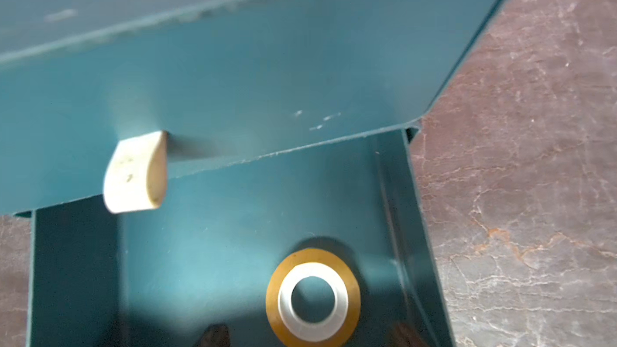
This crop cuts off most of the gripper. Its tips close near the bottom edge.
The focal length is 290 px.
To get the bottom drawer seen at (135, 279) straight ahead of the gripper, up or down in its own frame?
down
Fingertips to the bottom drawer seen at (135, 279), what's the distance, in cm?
14.4 centimetres
